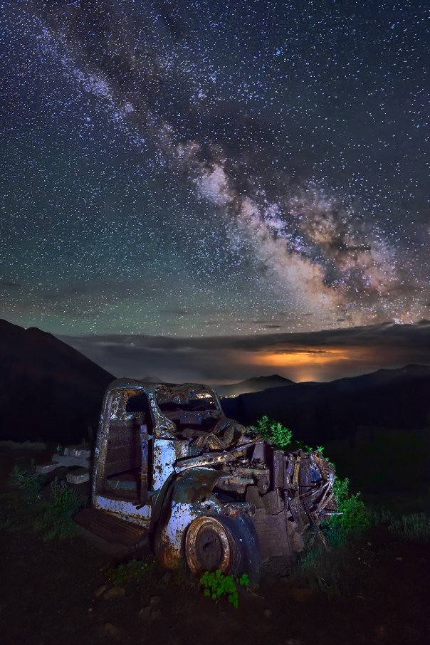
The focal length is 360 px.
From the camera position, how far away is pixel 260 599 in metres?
4.11

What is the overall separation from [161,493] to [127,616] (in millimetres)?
1374

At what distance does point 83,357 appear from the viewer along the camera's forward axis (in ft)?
163

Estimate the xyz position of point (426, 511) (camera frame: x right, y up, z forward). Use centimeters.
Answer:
(470, -422, 789)

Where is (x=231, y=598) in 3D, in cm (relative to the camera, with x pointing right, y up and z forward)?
(19, -308, 400)

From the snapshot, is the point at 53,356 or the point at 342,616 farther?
the point at 53,356

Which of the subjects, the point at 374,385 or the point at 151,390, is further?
the point at 374,385

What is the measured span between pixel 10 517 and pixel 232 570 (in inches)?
175

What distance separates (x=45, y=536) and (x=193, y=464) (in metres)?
2.79

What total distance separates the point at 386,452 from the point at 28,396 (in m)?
28.1

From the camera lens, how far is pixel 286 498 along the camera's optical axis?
4871mm

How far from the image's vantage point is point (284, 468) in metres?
5.00

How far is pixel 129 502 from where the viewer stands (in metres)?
5.42

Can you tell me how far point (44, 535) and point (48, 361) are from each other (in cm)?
4115

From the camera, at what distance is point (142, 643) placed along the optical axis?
3474 mm

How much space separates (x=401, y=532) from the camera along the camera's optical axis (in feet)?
19.7

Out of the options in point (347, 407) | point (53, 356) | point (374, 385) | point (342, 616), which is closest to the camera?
point (342, 616)

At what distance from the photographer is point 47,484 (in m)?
7.75

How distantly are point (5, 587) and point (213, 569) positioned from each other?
2.55 m

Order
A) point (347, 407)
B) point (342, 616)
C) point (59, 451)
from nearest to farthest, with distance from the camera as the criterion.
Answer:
point (342, 616)
point (59, 451)
point (347, 407)

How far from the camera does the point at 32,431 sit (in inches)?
870

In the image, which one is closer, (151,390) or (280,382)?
(151,390)

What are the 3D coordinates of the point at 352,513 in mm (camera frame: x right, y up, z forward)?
(2391, -3334, 6185)
